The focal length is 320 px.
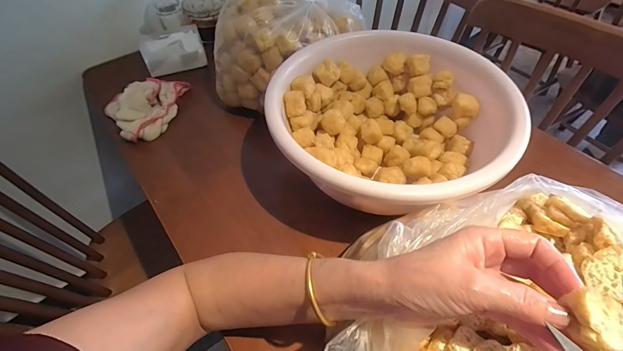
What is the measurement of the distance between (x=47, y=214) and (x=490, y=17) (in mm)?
974

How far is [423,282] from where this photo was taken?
0.679 ft

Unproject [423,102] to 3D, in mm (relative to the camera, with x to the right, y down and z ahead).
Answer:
(183, -120, 519)

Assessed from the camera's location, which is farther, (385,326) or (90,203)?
(90,203)

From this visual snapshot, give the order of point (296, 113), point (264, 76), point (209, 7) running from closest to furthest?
point (296, 113) → point (264, 76) → point (209, 7)

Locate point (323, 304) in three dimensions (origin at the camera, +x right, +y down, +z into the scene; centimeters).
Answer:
(0.9, 10.4, 25.6)

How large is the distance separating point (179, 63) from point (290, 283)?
1.866ft

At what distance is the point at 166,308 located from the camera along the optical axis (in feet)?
0.91

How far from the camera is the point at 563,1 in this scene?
1.17 m

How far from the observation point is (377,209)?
0.42m

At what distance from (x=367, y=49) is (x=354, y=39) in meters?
0.03

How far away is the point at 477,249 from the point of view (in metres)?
0.22

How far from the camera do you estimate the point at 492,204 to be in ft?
0.93

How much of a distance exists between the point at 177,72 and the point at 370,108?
431mm

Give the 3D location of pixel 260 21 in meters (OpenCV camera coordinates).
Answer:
(-0.081, -0.245, 0.506)

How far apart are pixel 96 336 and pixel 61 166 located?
79.8 cm

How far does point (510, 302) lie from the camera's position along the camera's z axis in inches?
7.67

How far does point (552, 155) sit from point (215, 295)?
563 mm

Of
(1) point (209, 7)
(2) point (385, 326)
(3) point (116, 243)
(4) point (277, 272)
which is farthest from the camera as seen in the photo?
(3) point (116, 243)

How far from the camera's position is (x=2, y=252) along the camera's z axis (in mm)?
508

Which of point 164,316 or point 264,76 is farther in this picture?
point 264,76

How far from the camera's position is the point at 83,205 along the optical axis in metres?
1.00

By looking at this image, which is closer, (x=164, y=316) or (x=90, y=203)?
(x=164, y=316)
